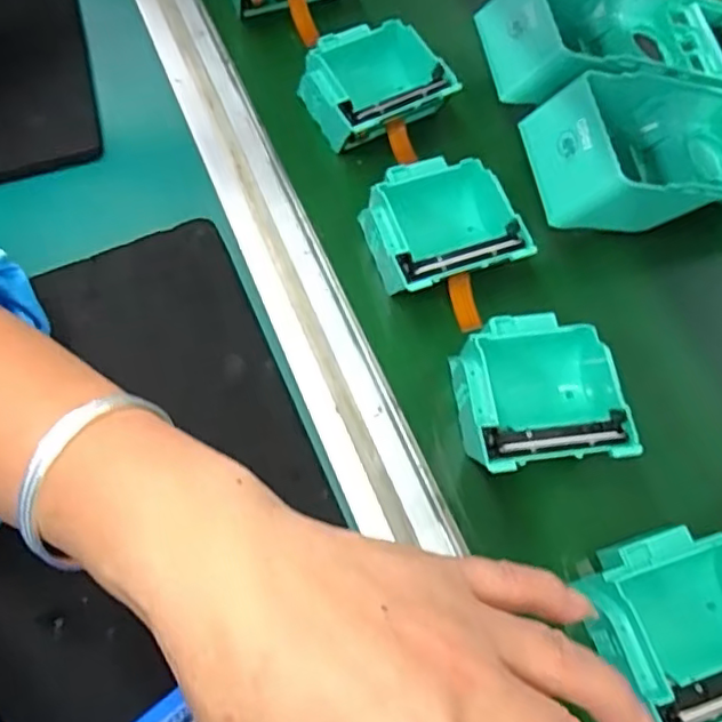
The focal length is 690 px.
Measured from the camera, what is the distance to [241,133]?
0.423m

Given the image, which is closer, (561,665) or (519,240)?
(561,665)

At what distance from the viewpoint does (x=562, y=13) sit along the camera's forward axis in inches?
17.69

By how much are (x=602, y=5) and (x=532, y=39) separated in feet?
0.263

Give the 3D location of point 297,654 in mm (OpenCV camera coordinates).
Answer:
(-18, 83, 194)

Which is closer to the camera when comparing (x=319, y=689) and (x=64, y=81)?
(x=319, y=689)

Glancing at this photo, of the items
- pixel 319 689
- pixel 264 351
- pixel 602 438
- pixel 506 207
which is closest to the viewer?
pixel 319 689

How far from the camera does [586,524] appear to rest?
0.344m

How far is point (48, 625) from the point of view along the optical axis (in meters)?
0.302

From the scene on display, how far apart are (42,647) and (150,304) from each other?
0.560 feet

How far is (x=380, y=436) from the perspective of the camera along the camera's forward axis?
1.135 feet

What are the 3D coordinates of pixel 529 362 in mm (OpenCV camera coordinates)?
(85, 1, 345)

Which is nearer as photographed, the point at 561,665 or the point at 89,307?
the point at 561,665

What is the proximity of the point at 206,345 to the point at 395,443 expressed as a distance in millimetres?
111

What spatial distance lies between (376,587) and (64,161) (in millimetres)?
322

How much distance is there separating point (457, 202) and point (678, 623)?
0.238 metres

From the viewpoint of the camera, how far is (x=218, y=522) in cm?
21.6

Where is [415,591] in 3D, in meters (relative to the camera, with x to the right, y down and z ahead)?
(0.018, 0.074, 0.222)

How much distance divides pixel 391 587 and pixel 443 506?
0.412 feet

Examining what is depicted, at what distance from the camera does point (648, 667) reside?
0.919 ft

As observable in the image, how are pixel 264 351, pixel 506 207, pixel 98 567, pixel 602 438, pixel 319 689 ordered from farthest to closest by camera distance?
pixel 506 207 → pixel 264 351 → pixel 602 438 → pixel 98 567 → pixel 319 689

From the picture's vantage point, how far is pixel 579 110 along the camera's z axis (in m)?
0.378

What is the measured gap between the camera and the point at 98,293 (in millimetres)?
368
